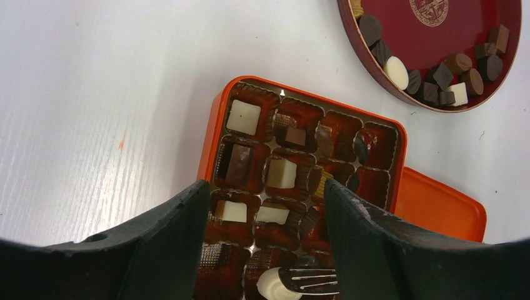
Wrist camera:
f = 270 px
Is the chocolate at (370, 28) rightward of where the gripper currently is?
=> yep
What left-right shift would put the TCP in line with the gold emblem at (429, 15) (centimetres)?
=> right by 21.2cm
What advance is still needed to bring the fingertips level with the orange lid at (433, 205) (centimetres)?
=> 8.4cm
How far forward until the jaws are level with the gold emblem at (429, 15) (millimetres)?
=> 273mm
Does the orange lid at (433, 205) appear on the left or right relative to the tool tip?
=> right
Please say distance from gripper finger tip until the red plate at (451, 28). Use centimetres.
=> 37.4cm
